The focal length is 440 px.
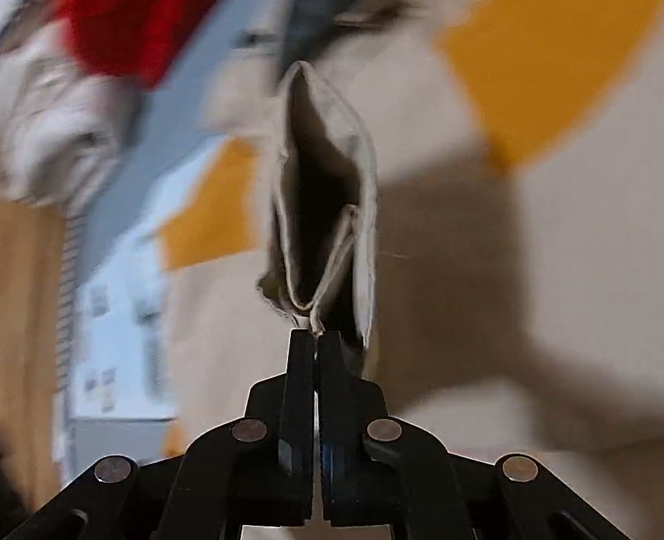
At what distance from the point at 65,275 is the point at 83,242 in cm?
15.6

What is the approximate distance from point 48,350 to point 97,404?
45.1 cm

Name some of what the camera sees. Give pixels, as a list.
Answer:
- sleeve cuff (329, 184)

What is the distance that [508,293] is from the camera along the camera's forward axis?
180 mm

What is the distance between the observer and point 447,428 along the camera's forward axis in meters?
0.19

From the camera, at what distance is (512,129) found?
7.37 inches

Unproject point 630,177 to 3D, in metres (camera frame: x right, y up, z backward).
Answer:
(0.119, 0.033, -0.142)

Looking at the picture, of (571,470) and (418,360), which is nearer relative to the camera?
(571,470)

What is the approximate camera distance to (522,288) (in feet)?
0.57

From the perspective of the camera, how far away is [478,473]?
2.74 inches

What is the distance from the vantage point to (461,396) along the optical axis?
18.7cm

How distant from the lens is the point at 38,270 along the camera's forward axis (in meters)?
1.03

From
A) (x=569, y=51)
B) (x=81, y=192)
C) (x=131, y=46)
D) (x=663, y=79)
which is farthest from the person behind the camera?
(x=81, y=192)

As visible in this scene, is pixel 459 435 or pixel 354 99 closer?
pixel 459 435

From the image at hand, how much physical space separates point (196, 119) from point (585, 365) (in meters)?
0.53

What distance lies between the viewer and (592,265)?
0.15 metres

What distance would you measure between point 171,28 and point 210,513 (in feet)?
2.35

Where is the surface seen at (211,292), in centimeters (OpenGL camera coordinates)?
(-10.0, -1.9, -35.7)
